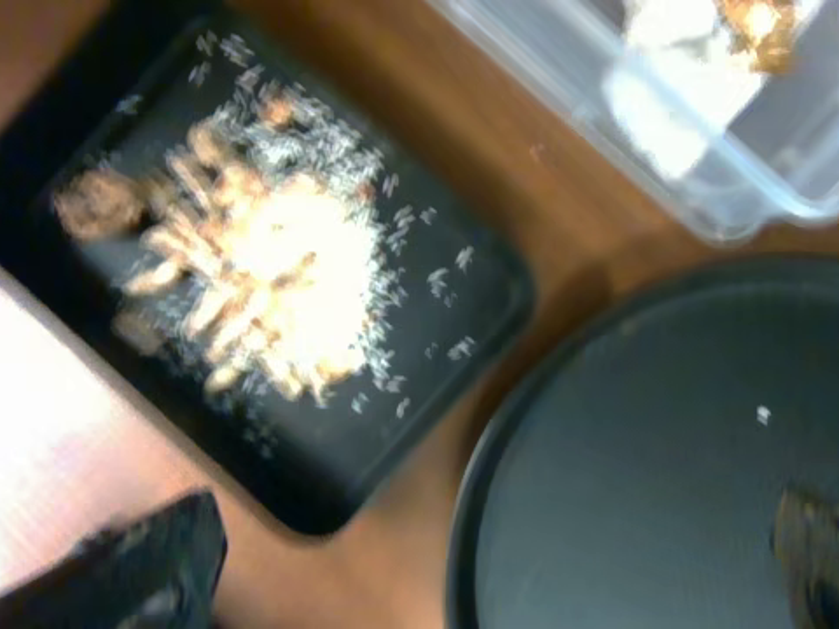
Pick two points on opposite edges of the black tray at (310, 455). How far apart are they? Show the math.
Real span ≈ 27.4 cm
Edges: (46, 84), (437, 419)
Apparent span = sqrt((437 - 46)^2 + (419 - 84)^2) = 515 px
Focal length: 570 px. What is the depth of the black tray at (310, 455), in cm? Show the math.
Distance from the camera = focal length * real span / apparent span = 570 * 27.4 / 515 = 30.3 cm
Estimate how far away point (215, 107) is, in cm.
32.3
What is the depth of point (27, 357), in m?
0.323
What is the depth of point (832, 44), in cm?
31.4
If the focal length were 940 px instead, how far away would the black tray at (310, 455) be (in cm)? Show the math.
Distance from the camera = focal length * real span / apparent span = 940 * 27.4 / 515 = 50.0 cm
